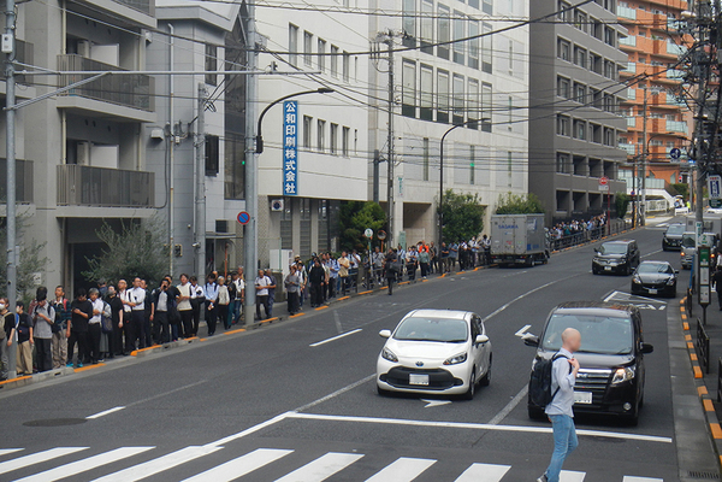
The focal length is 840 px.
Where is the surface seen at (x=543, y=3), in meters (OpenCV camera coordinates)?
(15.98, -20.84, 74.00)

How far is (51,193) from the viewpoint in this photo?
2484cm

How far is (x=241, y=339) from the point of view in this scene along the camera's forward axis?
77.6 feet

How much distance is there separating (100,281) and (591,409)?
46.1 feet

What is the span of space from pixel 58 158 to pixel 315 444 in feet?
55.4

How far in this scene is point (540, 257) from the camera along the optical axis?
51.9 meters

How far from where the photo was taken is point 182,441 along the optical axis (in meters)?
11.7

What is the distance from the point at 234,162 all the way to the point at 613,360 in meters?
24.1

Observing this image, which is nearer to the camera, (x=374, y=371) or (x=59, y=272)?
(x=374, y=371)

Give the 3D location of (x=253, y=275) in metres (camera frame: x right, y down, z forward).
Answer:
(-3.41, 1.08, 26.70)

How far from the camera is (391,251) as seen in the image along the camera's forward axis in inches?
1378

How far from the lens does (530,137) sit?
75438mm

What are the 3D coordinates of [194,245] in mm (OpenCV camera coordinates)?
(-5816, 147, 29453)

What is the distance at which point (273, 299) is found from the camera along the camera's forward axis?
3106 cm

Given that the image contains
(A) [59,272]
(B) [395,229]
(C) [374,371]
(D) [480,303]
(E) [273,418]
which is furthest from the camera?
(B) [395,229]

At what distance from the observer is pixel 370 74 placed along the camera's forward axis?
162 ft

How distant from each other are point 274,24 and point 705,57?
18.6 m

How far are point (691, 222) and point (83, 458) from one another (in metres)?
50.3

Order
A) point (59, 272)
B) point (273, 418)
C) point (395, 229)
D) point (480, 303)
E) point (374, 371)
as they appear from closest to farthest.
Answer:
point (273, 418) < point (374, 371) < point (59, 272) < point (480, 303) < point (395, 229)

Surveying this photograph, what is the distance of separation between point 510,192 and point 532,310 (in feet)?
125

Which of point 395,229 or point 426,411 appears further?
point 395,229

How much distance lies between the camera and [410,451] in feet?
36.7
